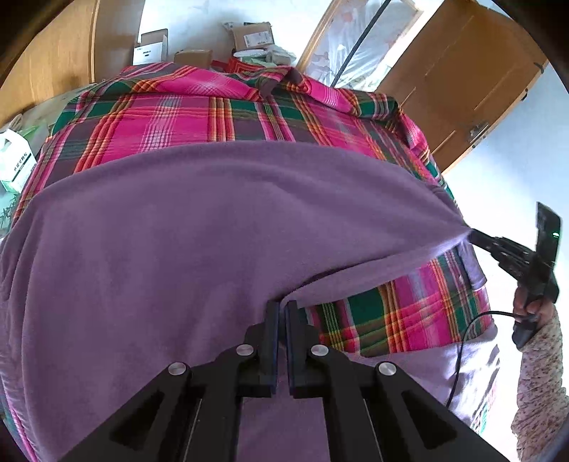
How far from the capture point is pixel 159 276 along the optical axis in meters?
0.12

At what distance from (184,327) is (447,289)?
322 millimetres

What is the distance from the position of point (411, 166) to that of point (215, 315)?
456 millimetres

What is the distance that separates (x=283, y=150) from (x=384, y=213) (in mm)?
121

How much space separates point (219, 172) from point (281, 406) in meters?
0.18

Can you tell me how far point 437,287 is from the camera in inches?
9.25

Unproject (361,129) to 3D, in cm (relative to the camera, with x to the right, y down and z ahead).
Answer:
(15.5, -23.5, 36.0)

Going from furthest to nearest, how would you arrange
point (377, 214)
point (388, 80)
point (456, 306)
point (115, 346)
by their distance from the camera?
point (388, 80) > point (456, 306) > point (377, 214) > point (115, 346)

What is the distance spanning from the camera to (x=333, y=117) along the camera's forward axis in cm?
33.6

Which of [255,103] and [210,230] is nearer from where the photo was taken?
[210,230]

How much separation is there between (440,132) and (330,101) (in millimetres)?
1117

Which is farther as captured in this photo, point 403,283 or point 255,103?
point 255,103

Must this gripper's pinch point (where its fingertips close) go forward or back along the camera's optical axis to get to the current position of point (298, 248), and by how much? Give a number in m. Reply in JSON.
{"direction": "forward", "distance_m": 0.027}

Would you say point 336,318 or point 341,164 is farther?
point 341,164

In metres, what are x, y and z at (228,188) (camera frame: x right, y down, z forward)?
(-0.044, -0.050, 0.169)

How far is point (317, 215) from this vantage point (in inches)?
6.96

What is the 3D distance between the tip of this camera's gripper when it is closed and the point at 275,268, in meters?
0.03

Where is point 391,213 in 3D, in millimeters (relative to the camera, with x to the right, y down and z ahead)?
(116, -39, 209)

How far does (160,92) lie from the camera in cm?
21.5

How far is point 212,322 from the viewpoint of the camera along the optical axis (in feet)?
0.41

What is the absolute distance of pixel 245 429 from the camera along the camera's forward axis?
0.324ft

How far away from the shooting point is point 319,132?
0.932ft

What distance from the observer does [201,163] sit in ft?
0.57

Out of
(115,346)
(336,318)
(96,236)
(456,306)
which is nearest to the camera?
(115,346)

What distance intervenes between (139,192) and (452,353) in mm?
365

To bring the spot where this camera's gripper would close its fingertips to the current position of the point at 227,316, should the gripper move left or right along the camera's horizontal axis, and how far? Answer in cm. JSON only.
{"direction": "left", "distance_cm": 3.4}

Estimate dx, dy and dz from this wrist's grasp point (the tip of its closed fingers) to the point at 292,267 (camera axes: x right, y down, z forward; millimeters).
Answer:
(8, -23, 19)
